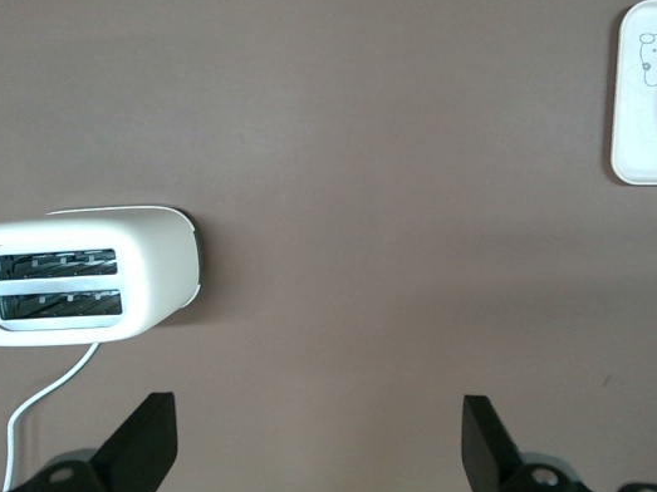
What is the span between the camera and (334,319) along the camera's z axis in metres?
0.648

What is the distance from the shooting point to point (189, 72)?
61.6cm

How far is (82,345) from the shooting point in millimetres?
676

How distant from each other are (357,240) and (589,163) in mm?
311

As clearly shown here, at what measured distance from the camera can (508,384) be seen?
25.43 inches

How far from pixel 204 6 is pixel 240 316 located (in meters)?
0.397

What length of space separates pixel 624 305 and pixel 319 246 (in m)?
0.409

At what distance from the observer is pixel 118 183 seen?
0.642 m

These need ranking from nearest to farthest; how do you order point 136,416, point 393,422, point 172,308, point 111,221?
point 136,416 → point 111,221 → point 172,308 → point 393,422

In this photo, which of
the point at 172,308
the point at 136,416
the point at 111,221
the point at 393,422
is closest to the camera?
the point at 136,416

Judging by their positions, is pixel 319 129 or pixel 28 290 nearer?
pixel 28 290

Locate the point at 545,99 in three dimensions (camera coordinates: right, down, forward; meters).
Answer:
(0.272, -0.183, 0.593)

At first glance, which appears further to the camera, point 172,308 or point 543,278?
point 543,278

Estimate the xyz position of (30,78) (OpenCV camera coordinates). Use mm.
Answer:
(-379, -214, 630)

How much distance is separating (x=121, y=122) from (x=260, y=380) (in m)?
0.385

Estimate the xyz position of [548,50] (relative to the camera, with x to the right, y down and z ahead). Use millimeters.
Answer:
(272, -242, 584)

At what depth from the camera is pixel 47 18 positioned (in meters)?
0.618

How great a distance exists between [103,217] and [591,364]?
2.053ft

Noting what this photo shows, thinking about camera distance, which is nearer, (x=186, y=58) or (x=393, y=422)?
(x=186, y=58)

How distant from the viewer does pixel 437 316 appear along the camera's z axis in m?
0.639

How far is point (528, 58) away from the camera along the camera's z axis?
587 mm

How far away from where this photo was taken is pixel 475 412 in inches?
5.43

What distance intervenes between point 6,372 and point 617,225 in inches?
33.21
